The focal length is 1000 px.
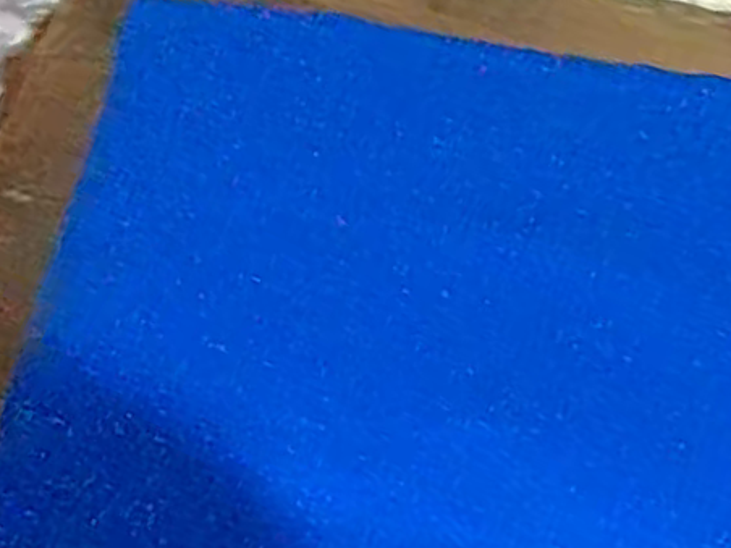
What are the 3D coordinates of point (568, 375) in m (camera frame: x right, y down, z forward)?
(0.151, 0.075, 0.773)

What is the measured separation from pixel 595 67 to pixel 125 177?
378mm

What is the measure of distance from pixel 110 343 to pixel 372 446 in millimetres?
215

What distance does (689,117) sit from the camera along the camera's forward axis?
785 mm

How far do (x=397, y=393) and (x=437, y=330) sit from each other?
0.191 ft

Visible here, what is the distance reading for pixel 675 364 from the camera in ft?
2.469

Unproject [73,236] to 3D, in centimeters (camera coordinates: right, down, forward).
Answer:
(-20.8, -2.6, 69.5)

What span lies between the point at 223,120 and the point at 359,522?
1.050ft

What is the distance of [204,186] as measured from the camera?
2.422 ft

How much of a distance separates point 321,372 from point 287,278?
0.253 feet

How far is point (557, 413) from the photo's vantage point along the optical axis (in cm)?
77.0

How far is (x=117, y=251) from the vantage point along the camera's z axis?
0.712 metres

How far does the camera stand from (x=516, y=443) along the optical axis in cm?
77.0

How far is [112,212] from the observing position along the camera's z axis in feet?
2.313

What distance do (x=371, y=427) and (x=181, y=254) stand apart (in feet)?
0.646

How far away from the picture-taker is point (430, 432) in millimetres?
779

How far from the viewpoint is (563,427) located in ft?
2.520

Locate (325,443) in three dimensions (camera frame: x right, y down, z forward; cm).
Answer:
(-3.2, 12.9, 77.6)
